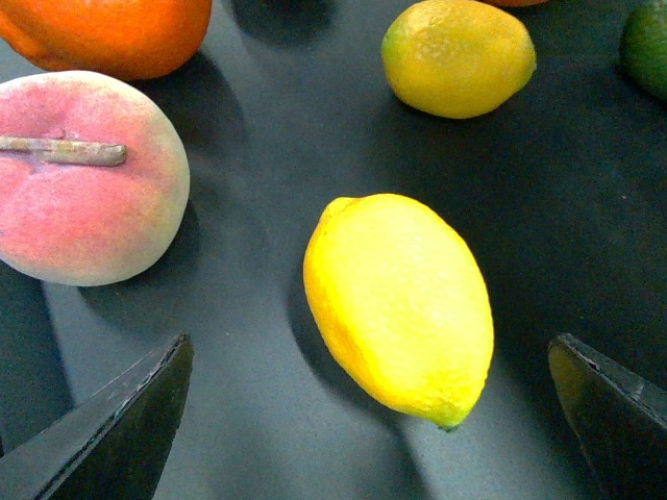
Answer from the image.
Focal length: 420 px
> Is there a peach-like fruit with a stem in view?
Yes, a pink and cream one with a brown stem is on the left.
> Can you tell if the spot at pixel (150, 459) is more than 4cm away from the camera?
yes
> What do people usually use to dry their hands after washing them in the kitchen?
A towel
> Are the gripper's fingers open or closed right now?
The gripper is open, with its two fingers spread well apart.
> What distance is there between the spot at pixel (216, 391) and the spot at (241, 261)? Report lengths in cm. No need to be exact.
It's about 6cm.
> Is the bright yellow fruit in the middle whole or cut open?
Whole and uncut
